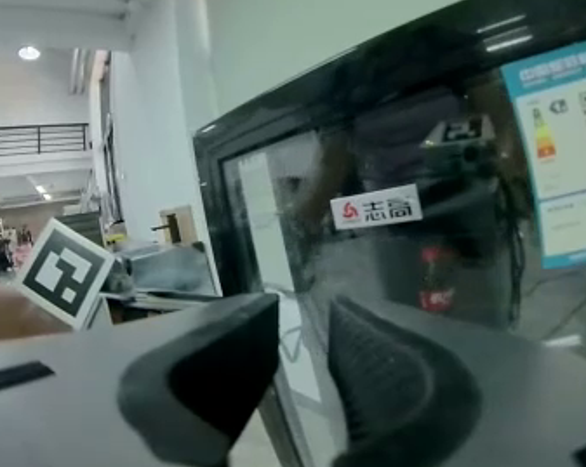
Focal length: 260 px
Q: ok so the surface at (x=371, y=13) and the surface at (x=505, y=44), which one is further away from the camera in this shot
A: The surface at (x=371, y=13)
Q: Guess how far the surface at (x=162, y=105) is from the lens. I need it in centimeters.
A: Approx. 146.5 centimetres
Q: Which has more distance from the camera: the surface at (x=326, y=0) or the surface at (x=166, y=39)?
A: The surface at (x=166, y=39)
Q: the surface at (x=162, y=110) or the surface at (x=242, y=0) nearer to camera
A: The surface at (x=242, y=0)
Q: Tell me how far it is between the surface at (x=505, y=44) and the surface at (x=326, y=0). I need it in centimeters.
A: Approx. 98.8 centimetres
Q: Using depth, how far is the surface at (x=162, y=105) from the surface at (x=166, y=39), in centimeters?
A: Approx. 43.8 centimetres
